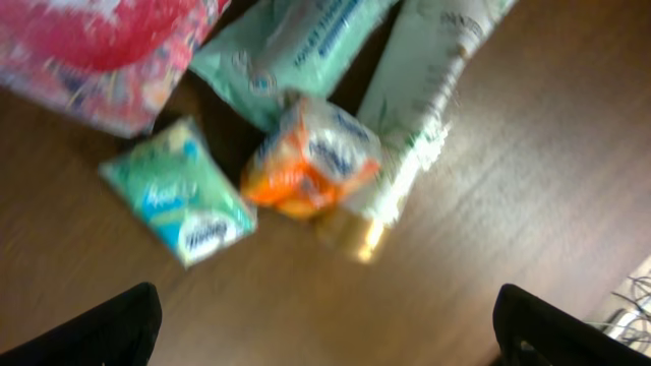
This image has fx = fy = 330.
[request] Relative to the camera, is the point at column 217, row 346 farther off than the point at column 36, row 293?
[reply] yes
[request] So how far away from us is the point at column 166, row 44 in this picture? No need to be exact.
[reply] The point at column 166, row 44 sits about 14 centimeters away.
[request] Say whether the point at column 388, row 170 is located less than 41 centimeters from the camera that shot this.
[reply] yes
